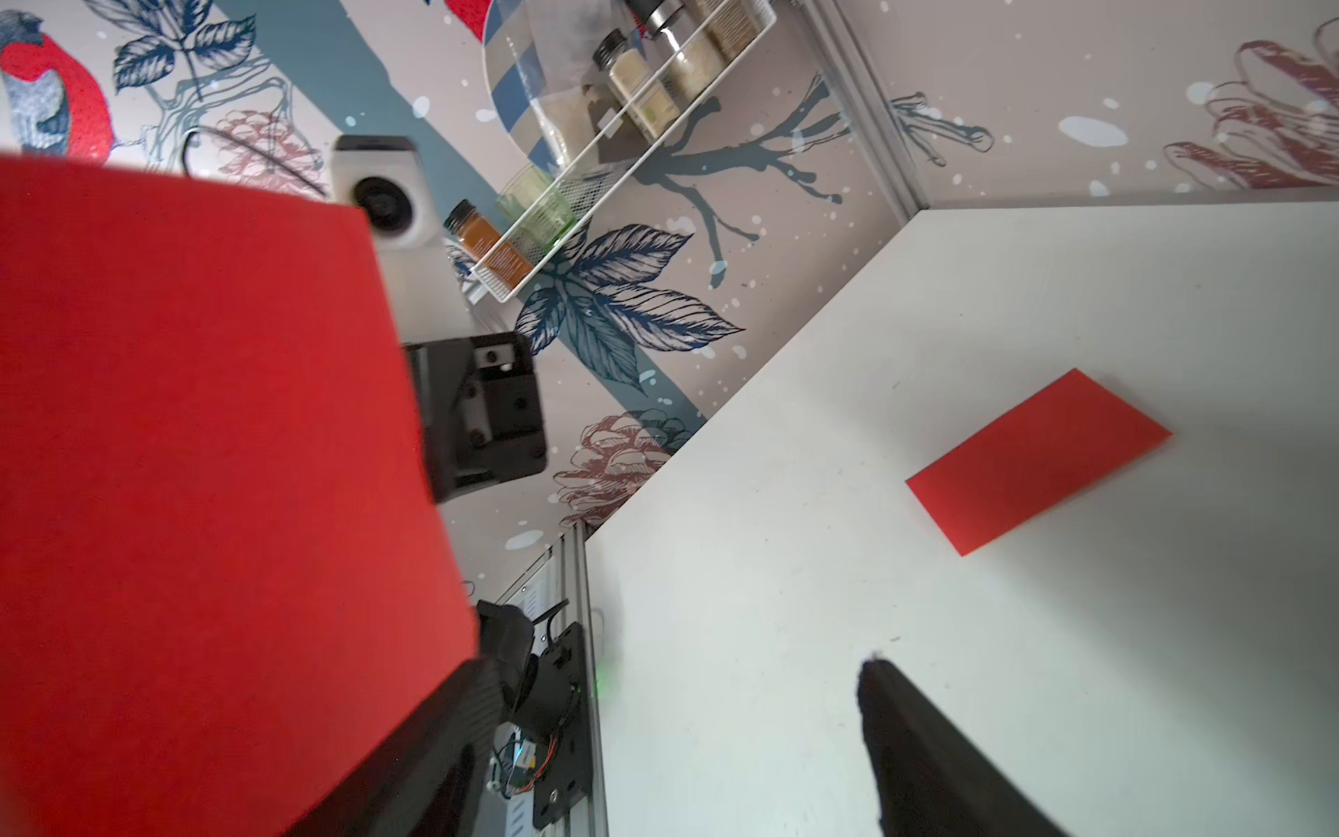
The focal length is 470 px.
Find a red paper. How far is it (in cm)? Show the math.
Location: (1071, 434)
Edges: (1008, 411), (1064, 498)
Apparent size = √((1064 - 1008)² + (498 - 411)²) = 103 px
Physical size ≈ 7.4 cm
Distance = focal length × physical size / apparent size = 470 × 7.4 / 103 = 33.8 cm
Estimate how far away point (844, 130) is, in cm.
70.4
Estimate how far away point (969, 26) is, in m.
0.510
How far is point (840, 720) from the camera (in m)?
0.332
